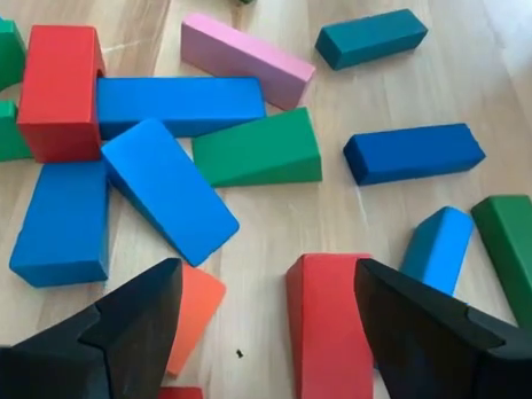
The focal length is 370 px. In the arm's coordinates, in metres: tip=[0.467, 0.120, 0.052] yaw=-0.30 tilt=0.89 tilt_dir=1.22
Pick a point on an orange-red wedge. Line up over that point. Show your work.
Orange-red wedge: at (194, 304)
Spot straight below the gripper: (250, 315)
Offset right in the picture ~ -0.023 m
Offset up in the picture ~ 0.001 m
Picture right, in the arm's axes = (cos(yaw), sin(yaw)) = (cos(-0.30), sin(-0.30)) = (0.955, -0.296)
Picture up, in the arm's axes = (-sin(yaw), cos(yaw)) = (0.296, 0.955)
Move = offset right * picture right + offset up * picture up = -0.023 * (0.955, -0.296) + 0.001 * (0.296, 0.955) = (-0.022, 0.008) m
Target = tip + move = (0.467, 0.120) + (-0.022, 0.008) = (0.445, 0.128) m
Distance to move = sqrt((-0.022)**2 + 0.008**2) = 0.023 m
Lined up to begin with (within 0.02 m)? 0.023 >= 0.02, so no
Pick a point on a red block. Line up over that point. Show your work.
Red block: at (330, 327)
Spot straight below the gripper: (250, 315)
Offset right in the picture ~ 0.029 m
Offset up in the picture ~ -0.008 m
Picture right, in the arm's axes = (cos(yaw), sin(yaw)) = (cos(-0.30), sin(-0.30)) = (0.955, -0.296)
Picture up, in the arm's axes = (-sin(yaw), cos(yaw)) = (0.296, 0.955)
Move = offset right * picture right + offset up * picture up = 0.029 * (0.955, -0.296) + (-0.008) * (0.296, 0.955) = (0.025, -0.016) m
Target = tip + move = (0.467, 0.120) + (0.025, -0.016) = (0.492, 0.104) m
Distance to move = sqrt(0.025**2 + (-0.016)**2) = 0.030 m
Lined up to begin with (within 0.02 m)? 0.030 >= 0.02, so no
